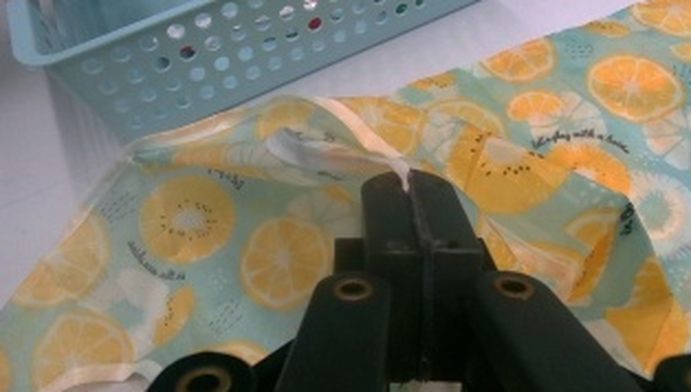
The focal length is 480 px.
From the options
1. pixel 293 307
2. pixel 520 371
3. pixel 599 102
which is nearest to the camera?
pixel 520 371

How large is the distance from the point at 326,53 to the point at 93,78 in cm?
13.4

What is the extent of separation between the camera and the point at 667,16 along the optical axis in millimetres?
294

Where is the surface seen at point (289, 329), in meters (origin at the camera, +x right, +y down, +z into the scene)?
(-0.026, 0.063, 0.226)

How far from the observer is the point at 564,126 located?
0.866 feet

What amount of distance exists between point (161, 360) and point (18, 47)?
16.5 cm

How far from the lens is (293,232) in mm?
247

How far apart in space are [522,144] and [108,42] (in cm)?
21.9

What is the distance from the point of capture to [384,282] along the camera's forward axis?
0.076m

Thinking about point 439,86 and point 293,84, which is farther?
point 293,84

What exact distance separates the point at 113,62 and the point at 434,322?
0.225 meters

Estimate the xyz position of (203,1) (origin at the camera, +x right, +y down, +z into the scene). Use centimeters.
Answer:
(-7.1, -9.7, 23.8)

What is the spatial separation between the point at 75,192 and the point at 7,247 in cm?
4.5

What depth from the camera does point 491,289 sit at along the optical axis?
73mm

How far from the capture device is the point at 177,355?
22.5 cm

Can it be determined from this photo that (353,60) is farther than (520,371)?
Yes

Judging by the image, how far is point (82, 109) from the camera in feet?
1.067

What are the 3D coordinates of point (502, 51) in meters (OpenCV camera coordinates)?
(0.102, -0.093, 0.304)

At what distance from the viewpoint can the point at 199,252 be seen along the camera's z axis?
0.829 feet

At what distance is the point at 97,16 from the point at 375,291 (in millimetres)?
392

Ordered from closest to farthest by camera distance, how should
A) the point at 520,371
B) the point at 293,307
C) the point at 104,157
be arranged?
the point at 520,371, the point at 293,307, the point at 104,157

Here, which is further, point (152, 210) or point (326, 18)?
point (326, 18)

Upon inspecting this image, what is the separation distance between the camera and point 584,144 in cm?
25.6
